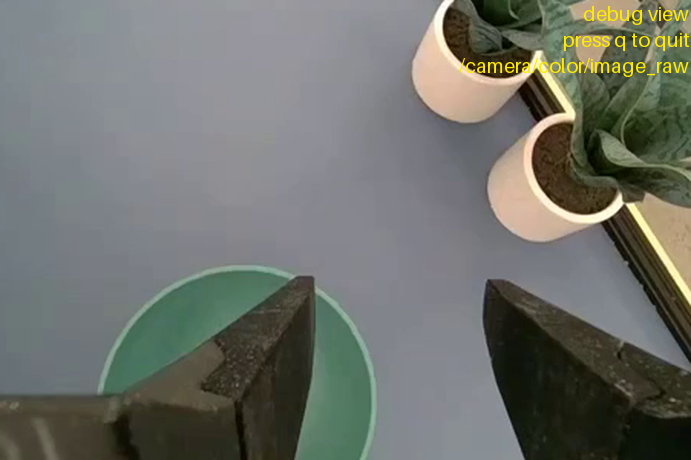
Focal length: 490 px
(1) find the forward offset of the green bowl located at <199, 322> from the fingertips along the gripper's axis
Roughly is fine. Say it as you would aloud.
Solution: one hundred seventy-six millimetres
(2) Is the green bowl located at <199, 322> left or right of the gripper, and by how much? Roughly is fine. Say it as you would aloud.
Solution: left by one hundred ten millimetres
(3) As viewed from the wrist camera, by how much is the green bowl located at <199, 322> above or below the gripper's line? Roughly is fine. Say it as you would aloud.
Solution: down by one hundred twenty-one millimetres
